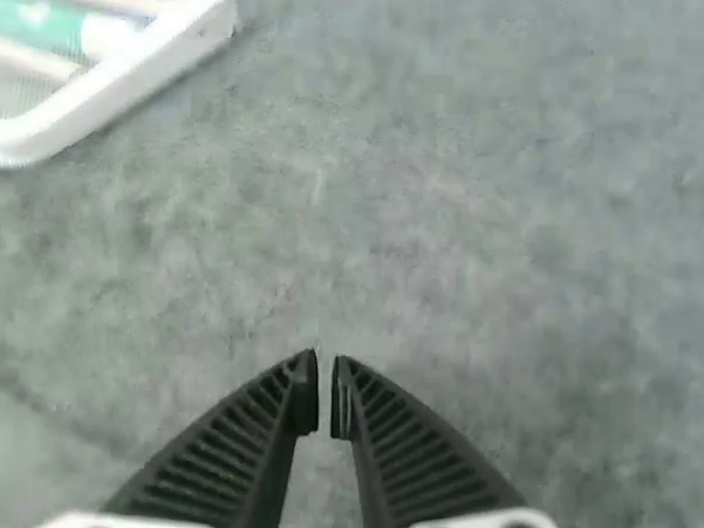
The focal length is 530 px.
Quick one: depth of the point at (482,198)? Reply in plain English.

The camera depth at the point at (482,198) is 22cm.

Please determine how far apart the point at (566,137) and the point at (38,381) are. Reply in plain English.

The point at (566,137) and the point at (38,381) are 23cm apart.

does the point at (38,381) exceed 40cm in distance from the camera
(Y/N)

N

